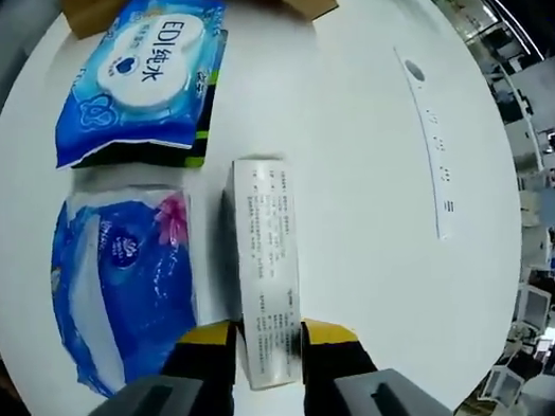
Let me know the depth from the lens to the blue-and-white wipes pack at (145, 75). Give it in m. The camera sees the blue-and-white wipes pack at (145, 75) at a depth of 0.11 m.
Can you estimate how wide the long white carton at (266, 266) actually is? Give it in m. The span of the long white carton at (266, 266) from edge to edge is 0.03 m.
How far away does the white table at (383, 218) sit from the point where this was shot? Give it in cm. The distance between the lens and the white table at (383, 218) is 19 cm.
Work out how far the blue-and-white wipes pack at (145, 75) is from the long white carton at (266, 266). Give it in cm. The blue-and-white wipes pack at (145, 75) and the long white carton at (266, 266) are 14 cm apart.
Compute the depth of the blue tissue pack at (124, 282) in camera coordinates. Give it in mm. The camera sees the blue tissue pack at (124, 282) at a depth of 88 mm.
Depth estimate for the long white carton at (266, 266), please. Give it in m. Relative to the camera, the long white carton at (266, 266) sits at a depth of 0.10 m.
